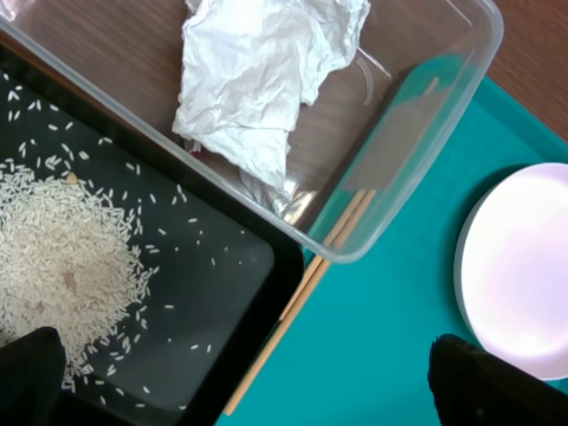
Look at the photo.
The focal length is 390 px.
Hooking the plate seen at (540,255) and towing it leftward across the picture would take it which way, toward the centre or away from the centre?
a: away from the centre
b: toward the centre
b
Suppose the plate seen at (540,255) moved straight down the image without any sideways drift. Would it end up in the right half of the frame?
a: yes
b: no
a
